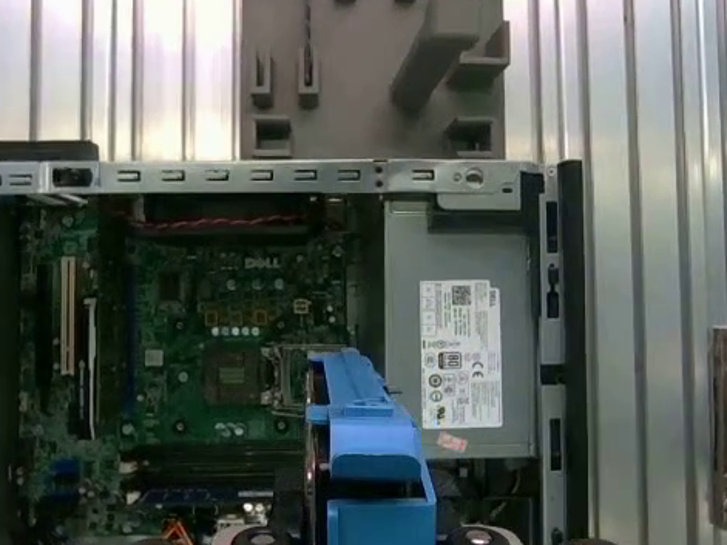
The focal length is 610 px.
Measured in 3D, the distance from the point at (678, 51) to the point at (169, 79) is 417 mm.
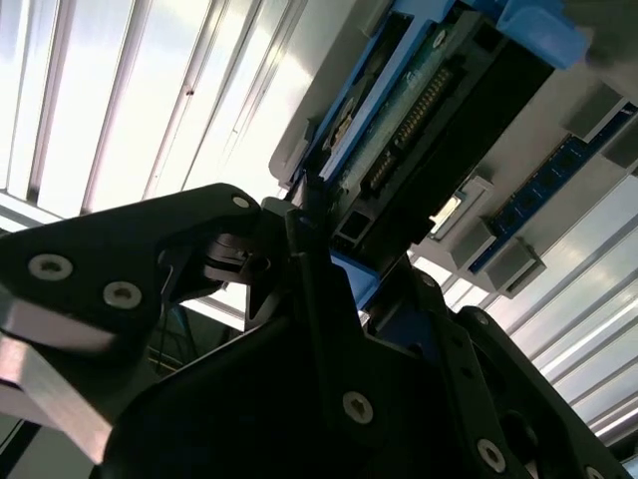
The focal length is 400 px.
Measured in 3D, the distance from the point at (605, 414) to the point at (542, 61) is 445 mm.
